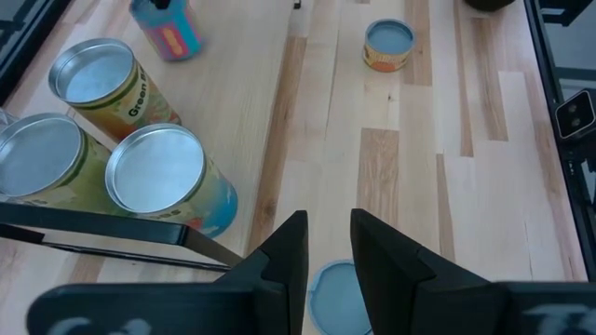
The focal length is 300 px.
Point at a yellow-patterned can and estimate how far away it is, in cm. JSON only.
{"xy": [389, 37], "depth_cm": 40.2}
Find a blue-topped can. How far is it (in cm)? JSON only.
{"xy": [164, 17], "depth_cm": 31.9}
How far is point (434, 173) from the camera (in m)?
0.351
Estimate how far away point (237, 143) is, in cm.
32.7
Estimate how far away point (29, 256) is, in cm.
32.8
